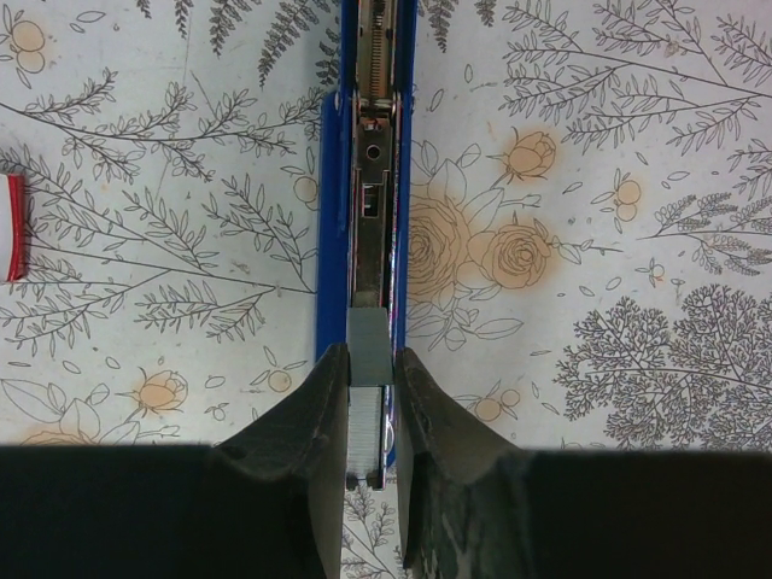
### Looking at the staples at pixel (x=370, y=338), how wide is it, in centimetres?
Maybe 1.2 centimetres.

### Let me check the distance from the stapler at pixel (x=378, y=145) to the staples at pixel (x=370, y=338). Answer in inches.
2.4 inches

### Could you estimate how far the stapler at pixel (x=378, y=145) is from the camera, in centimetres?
Depth: 16.1 centimetres.

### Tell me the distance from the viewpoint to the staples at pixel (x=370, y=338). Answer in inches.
5.7 inches from the camera.

